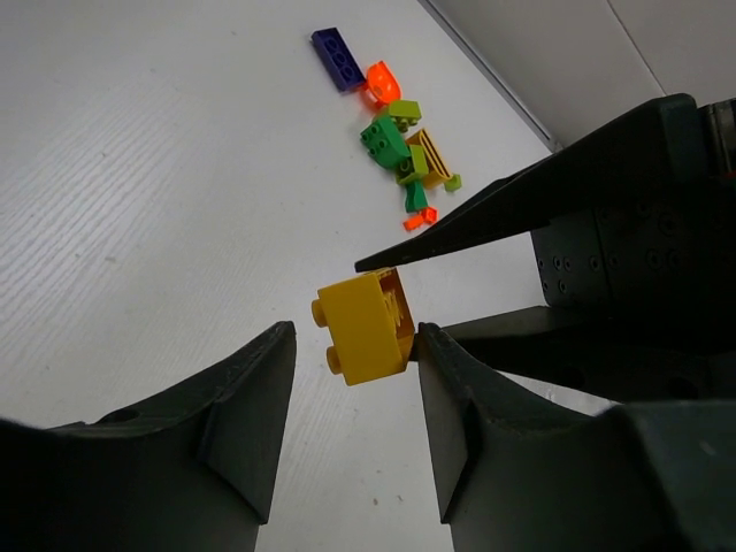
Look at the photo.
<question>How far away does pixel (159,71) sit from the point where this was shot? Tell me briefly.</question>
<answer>The z-distance from the camera to pixel (159,71) is 14.0 inches.</answer>
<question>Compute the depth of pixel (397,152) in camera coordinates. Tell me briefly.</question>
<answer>From the viewpoint of this photo, pixel (397,152) is 17.7 inches away.</answer>
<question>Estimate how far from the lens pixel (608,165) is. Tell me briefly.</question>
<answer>The estimated depth of pixel (608,165) from the camera is 4.5 inches.</answer>
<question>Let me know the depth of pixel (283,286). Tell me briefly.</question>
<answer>Looking through the camera, pixel (283,286) is about 14.9 inches away.</answer>
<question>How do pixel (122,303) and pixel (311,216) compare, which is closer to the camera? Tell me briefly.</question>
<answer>Between pixel (311,216) and pixel (122,303), the nearer to the camera turns out to be pixel (122,303).</answer>
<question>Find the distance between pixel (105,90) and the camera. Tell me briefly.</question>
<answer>From the lens, pixel (105,90) is about 13.0 inches away.</answer>
